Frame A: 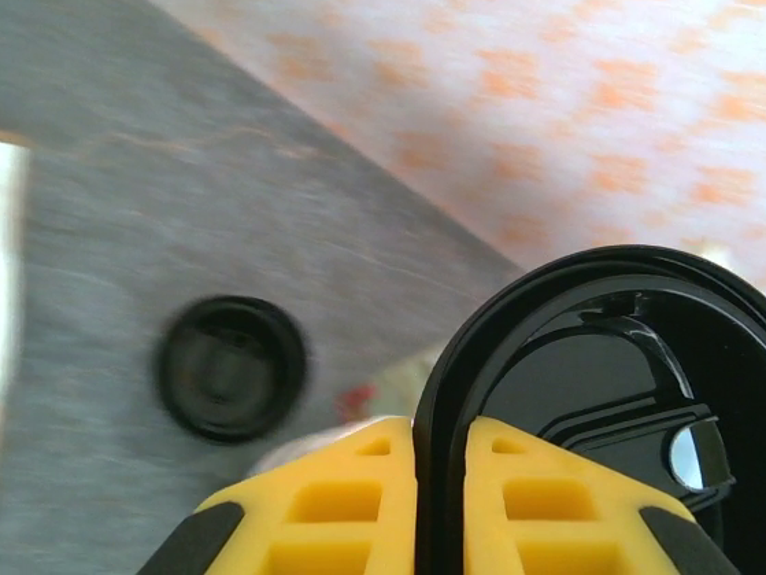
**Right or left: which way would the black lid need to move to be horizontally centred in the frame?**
right

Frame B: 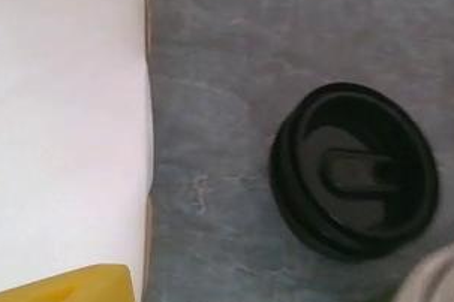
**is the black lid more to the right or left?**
right

